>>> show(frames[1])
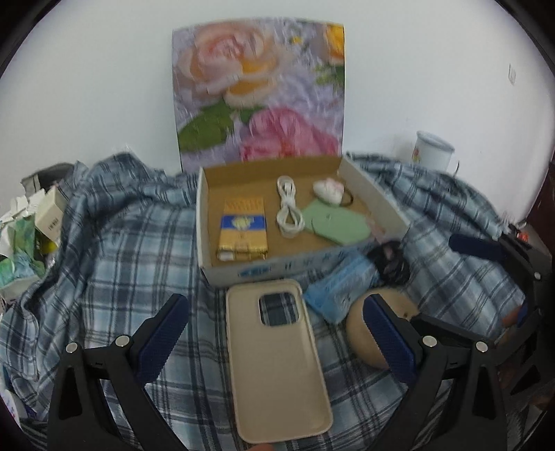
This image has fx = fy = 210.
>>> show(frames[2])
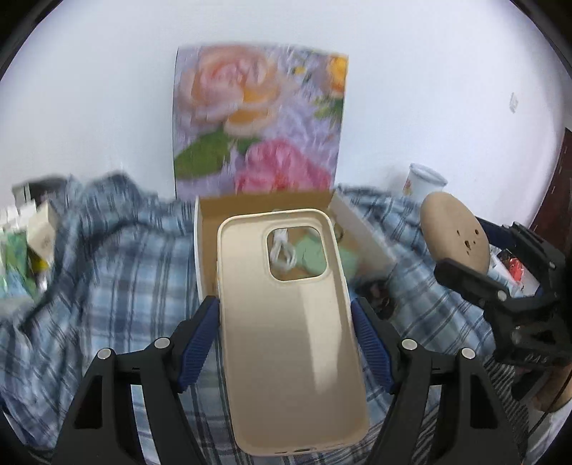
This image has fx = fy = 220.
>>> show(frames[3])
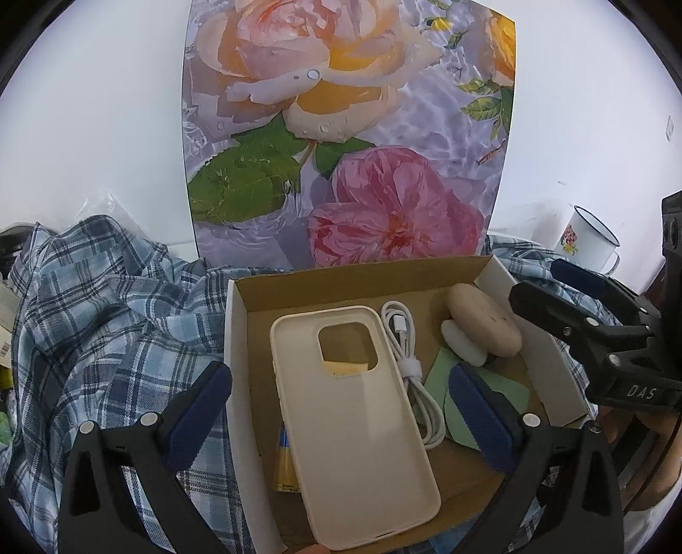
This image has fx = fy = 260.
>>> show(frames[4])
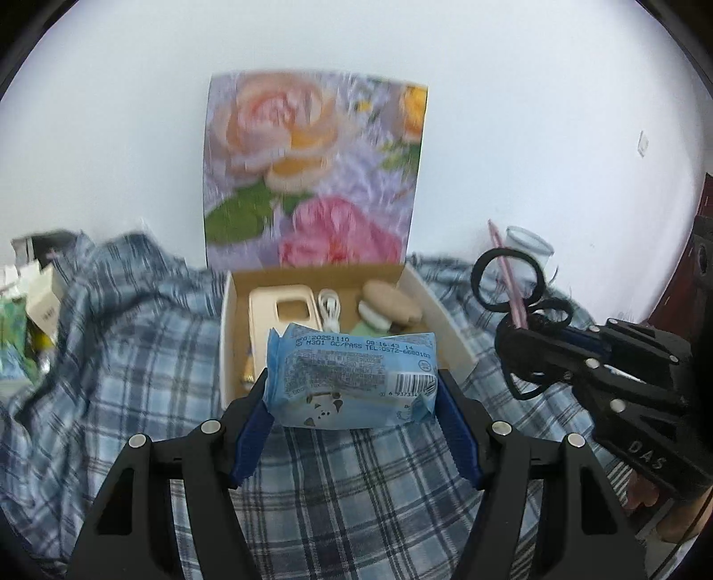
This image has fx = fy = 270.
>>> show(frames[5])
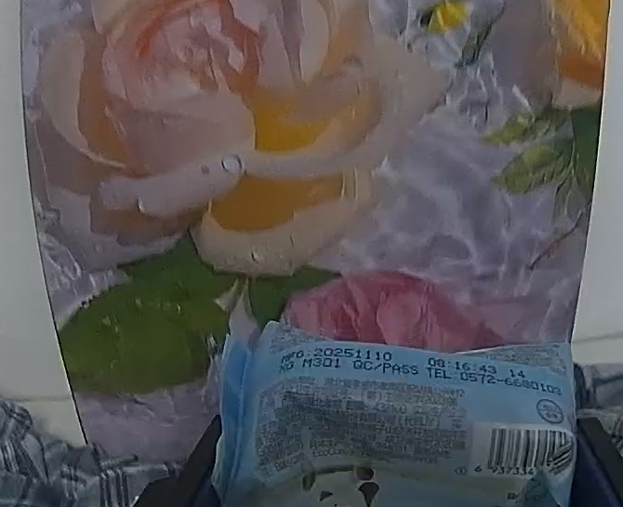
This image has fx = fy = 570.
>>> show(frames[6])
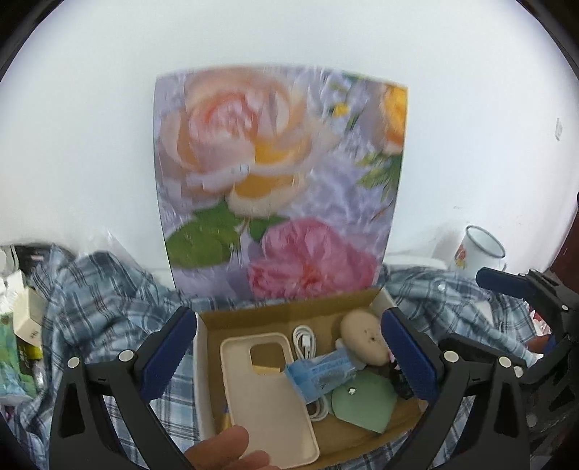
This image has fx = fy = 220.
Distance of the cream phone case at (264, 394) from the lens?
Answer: 0.177 m
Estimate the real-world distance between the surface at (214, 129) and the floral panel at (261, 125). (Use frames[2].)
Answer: 0.078 m
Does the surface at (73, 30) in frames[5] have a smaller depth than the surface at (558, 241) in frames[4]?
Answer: yes
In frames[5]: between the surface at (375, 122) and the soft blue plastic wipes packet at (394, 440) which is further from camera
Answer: the surface at (375, 122)
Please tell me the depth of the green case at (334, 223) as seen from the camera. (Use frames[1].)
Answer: 0.266 m
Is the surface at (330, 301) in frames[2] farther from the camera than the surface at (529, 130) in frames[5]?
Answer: no
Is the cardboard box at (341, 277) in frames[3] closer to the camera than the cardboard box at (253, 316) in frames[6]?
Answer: yes
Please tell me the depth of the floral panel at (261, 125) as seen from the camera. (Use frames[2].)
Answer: 0.324 m
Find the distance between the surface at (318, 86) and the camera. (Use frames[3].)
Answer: 0.154 m
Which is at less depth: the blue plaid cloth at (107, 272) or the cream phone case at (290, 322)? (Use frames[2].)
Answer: the cream phone case
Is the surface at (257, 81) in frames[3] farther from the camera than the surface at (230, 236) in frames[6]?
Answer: no
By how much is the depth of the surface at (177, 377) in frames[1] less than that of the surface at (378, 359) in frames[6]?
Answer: 0.066 m
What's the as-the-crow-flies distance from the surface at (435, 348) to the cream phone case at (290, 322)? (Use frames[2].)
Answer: 0.221 m
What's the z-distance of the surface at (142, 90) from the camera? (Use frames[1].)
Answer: 0.262 m
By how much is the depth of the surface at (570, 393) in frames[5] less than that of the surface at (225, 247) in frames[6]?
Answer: 0.164 m
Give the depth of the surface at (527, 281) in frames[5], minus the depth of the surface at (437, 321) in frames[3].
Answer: 0.078 m
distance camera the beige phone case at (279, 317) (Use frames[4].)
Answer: 0.283 m
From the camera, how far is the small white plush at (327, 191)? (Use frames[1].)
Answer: 0.289 m
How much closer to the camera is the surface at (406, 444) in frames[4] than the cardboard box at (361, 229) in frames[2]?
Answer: 0.105 m
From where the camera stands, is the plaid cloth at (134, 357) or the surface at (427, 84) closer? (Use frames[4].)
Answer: the plaid cloth at (134, 357)
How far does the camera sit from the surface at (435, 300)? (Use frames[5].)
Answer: 0.293 m
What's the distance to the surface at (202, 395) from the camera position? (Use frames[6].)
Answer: 0.161 m
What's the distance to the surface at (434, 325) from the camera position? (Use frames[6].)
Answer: 0.258 m
